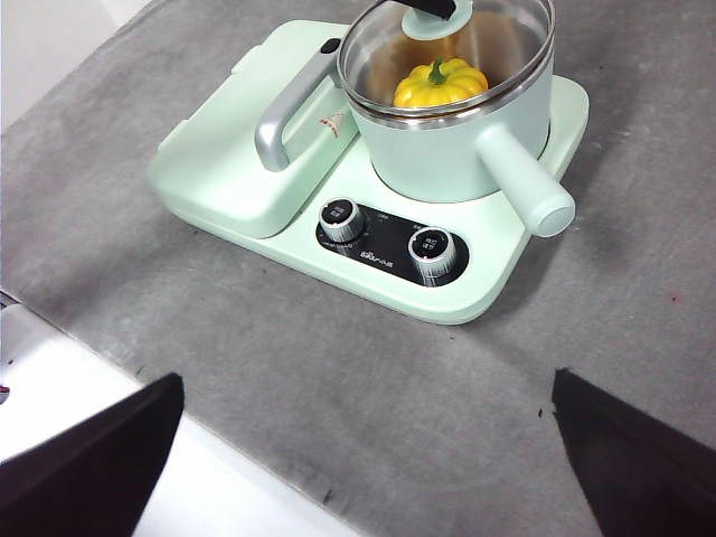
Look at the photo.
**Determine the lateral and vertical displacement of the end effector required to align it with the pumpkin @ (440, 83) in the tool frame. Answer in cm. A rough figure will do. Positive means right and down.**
6, -6

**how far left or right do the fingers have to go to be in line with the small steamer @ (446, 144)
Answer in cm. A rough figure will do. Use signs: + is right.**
6

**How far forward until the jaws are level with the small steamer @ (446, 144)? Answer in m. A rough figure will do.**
0.26

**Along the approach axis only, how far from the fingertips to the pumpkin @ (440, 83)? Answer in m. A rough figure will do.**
0.34

